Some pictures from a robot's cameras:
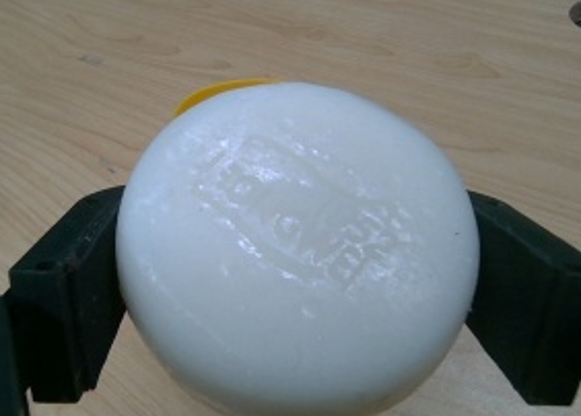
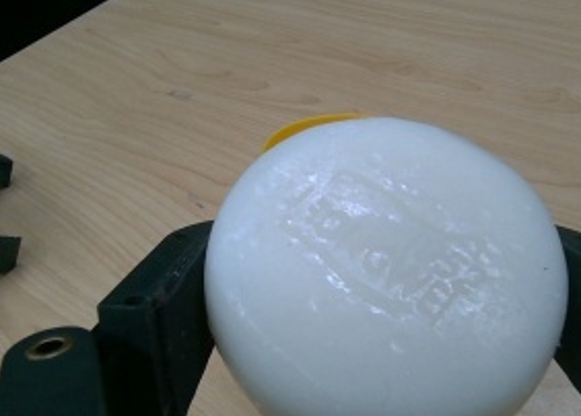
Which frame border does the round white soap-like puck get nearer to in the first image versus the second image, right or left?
Left.
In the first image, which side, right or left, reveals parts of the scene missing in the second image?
Right.
